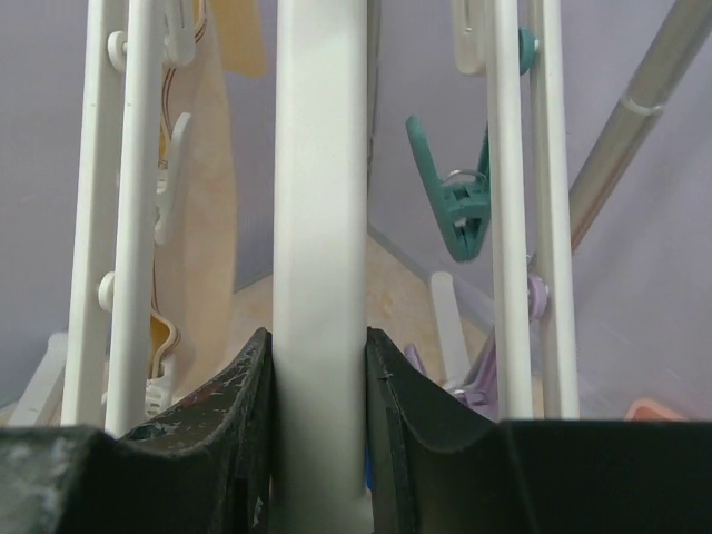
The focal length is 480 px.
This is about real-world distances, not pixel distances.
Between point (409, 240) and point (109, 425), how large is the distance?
58.5 cm

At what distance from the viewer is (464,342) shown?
581 mm

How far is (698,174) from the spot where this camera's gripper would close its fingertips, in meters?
0.370

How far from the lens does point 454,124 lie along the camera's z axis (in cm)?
54.2

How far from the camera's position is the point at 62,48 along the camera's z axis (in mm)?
377

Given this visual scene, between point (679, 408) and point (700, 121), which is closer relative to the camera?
point (700, 121)

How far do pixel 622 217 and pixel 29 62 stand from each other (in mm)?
518

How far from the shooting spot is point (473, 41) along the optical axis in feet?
0.458

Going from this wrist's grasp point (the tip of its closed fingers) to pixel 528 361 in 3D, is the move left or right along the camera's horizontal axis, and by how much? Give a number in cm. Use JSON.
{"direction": "right", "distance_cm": 5.2}

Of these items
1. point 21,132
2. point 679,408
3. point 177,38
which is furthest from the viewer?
point 679,408

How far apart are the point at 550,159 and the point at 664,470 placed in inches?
4.37

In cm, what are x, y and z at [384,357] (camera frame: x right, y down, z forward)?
(0.7, 2.1, 11.2)

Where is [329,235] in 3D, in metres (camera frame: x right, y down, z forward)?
(-0.007, -0.008, 0.126)

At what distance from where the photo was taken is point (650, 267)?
0.443 metres

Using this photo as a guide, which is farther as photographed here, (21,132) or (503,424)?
(21,132)

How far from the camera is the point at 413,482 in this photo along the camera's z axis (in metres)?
0.059

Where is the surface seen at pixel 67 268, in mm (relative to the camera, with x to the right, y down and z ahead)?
(-308, 2, 500)

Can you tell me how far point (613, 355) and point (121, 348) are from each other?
52.2cm

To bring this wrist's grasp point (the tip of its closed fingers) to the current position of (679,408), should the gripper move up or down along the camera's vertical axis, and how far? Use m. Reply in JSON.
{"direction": "down", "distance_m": 0.119}

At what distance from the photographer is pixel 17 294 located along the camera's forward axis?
1.579ft

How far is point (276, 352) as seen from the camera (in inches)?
4.76

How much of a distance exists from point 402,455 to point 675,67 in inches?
9.71

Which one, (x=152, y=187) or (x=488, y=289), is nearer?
(x=152, y=187)

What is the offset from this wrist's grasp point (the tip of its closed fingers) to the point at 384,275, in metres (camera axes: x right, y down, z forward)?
(0.047, -0.010, 0.511)

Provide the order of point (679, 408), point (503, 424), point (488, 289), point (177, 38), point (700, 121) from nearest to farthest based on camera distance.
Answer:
point (503, 424)
point (177, 38)
point (700, 121)
point (679, 408)
point (488, 289)

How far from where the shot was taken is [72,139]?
1.391 ft

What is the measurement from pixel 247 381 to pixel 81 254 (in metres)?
0.065
